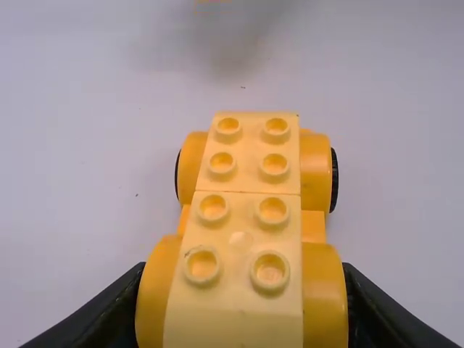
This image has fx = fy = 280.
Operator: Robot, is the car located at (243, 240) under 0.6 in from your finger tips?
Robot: no
